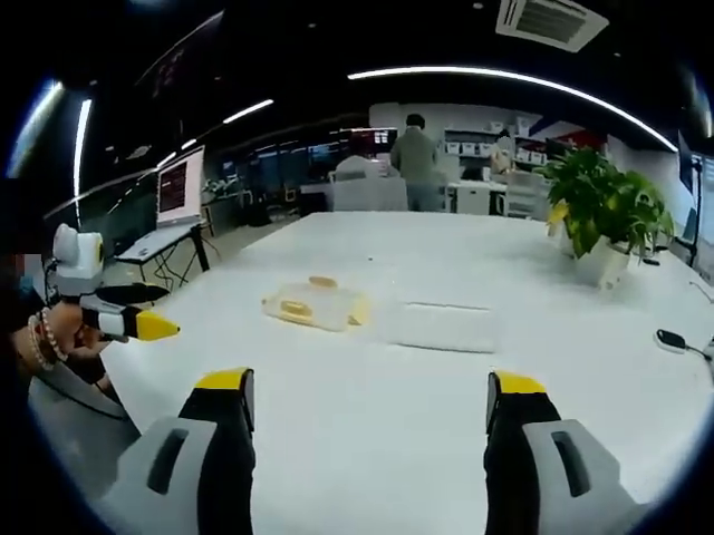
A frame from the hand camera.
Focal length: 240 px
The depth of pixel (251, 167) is 4.95 m.
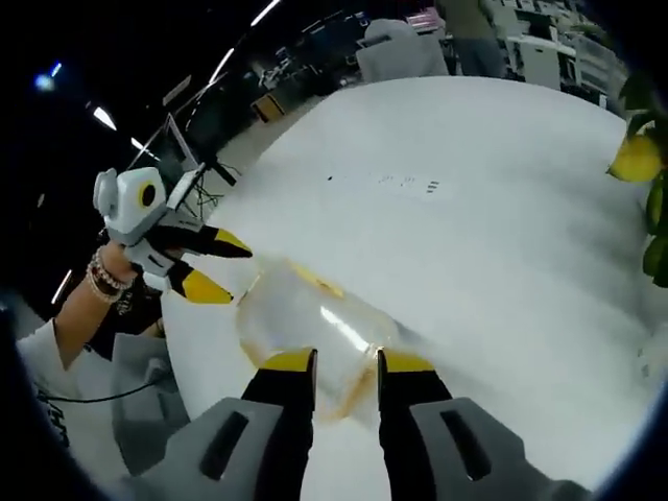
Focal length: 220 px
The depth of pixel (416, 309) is 0.23 m.
